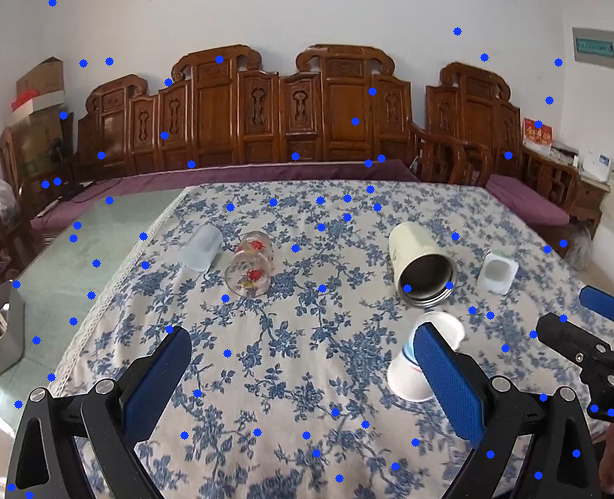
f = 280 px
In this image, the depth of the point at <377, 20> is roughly 42.7 inches.
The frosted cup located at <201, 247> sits 17.0 inches from the camera.
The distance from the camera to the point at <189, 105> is 50.2 inches.
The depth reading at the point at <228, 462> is 7.8 inches.
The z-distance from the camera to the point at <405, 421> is 9.3 inches.
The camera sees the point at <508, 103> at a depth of 47.1 inches.
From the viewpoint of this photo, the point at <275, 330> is 13.7 inches away.
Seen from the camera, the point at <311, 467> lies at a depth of 7.9 inches.
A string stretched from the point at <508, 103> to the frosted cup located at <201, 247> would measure 72.8 inches.
